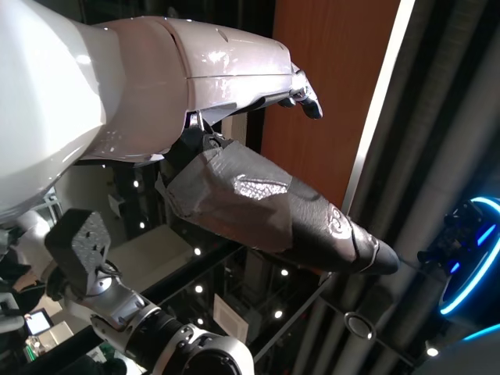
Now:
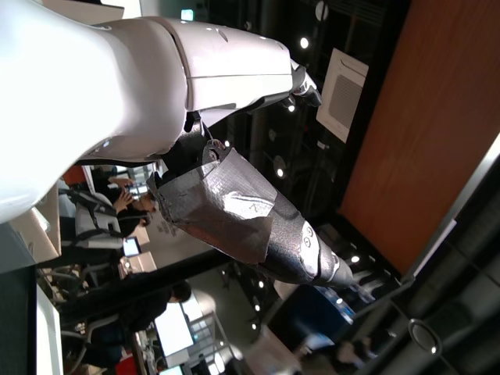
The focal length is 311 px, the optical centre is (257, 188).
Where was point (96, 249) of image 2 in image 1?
out of view
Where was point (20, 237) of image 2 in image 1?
out of view
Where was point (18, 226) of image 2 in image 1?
out of view
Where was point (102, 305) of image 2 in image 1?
out of view
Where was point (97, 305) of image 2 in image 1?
out of view
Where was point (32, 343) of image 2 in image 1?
out of view
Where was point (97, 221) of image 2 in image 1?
out of view
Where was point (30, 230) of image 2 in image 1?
out of view
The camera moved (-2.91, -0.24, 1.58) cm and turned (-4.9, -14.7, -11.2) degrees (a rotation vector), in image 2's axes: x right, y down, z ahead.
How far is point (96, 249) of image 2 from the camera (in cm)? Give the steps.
Same point in image 1: out of view, so can't triangulate
Depth by eye ≈ 160.3 cm
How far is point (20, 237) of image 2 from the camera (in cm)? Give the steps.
Same point in image 1: out of view, so can't triangulate
Depth by eye ≈ 32.3 cm
